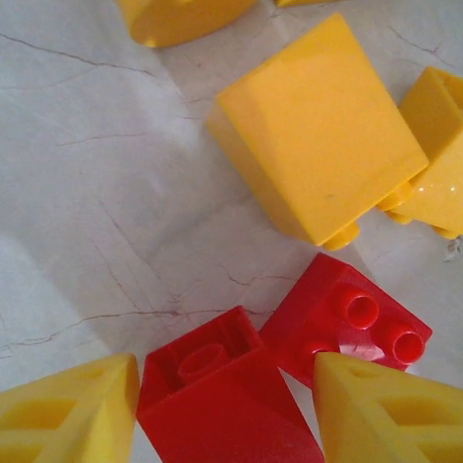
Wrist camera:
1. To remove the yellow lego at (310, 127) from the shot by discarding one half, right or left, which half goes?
right
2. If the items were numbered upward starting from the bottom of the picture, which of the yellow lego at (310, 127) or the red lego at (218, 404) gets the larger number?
the yellow lego
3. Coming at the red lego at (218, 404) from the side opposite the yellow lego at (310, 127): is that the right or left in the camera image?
left
